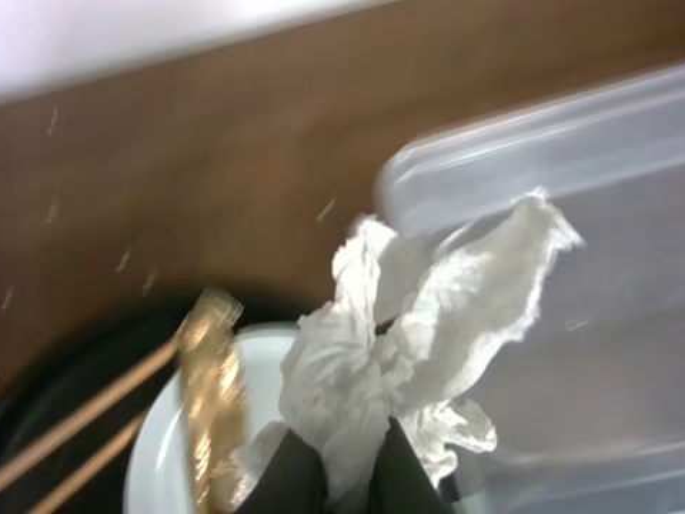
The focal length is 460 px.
Relative to the camera, the spot at <229, 66> sits at a depth of 368 mm.
Relative to the camera, the spot at <230, 354> sits at a depth of 288 mm.
Measured from the camera, the spot at <124, 127> sits behind the spot at <62, 394> by 50 mm.
The actual distance between the spot at <229, 66> and the spot at <230, 354> is close to 229 mm.
Seen from the camera, the spot at <34, 260> lies at a depth of 355 mm.
The distance from the camera to the spot at <481, 50> is 335 mm.
